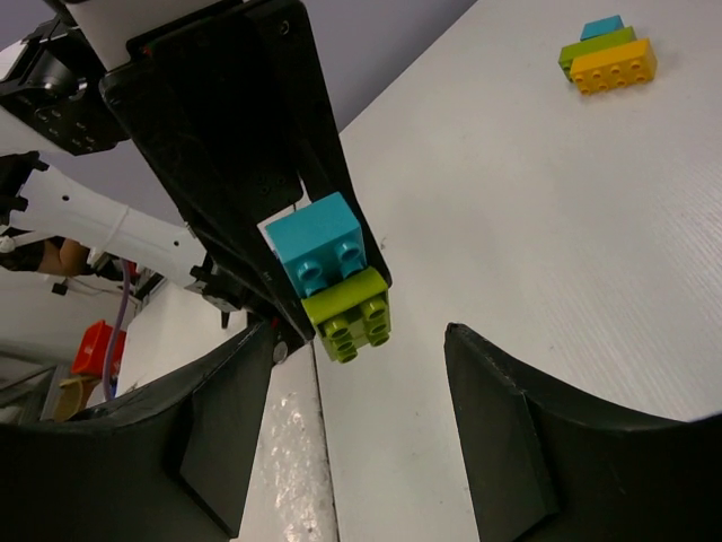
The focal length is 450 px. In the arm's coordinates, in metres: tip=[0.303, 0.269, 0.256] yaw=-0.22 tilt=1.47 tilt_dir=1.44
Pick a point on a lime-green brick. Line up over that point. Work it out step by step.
Lime-green brick: at (352, 315)
Going straight down, the gripper lands at: (595, 449)
Error right in the image ≈ -0.016 m
Error up in the image ≈ 0.018 m
Image right, in the arm's axes = (cos(yaw), sin(yaw)) = (cos(-0.22), sin(-0.22)) = (0.976, -0.218)
Image up, in the arm's axes = (-sin(yaw), cos(yaw)) = (0.218, 0.976)
Move = error right * image right + error up * image up = -0.016 * (0.976, -0.218) + 0.018 * (0.218, 0.976) = (-0.012, 0.021) m
Target = tip + move = (0.303, 0.269) + (-0.012, 0.021) = (0.291, 0.290) m
Length of the move = sqrt((-0.012)^2 + 0.021^2) = 0.024 m
Already lined up (within 0.02 m)? 0.024 >= 0.02, so no
